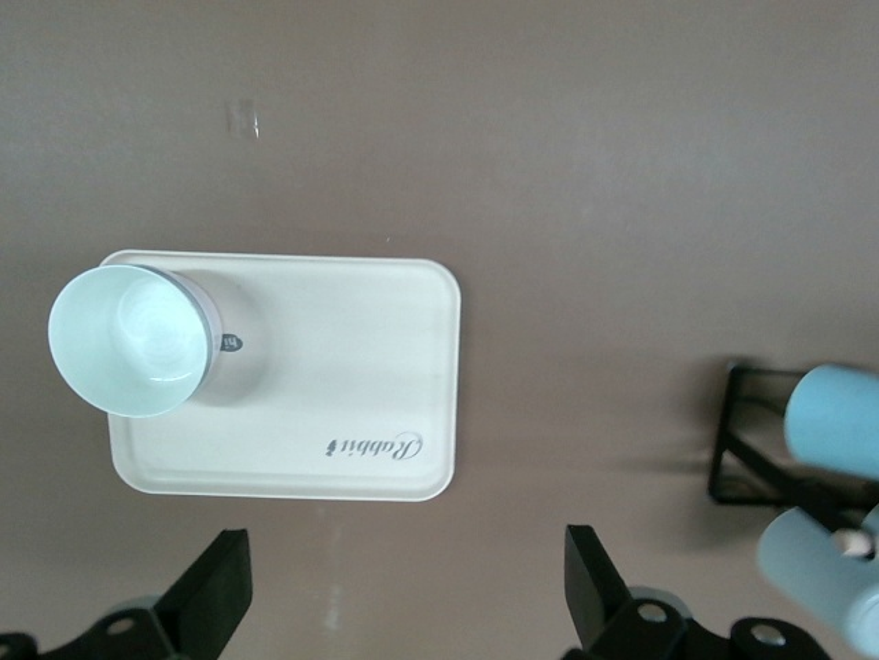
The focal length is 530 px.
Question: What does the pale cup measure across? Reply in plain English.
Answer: 118 millimeters

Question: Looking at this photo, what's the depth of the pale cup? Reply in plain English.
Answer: Maybe 442 millimeters.

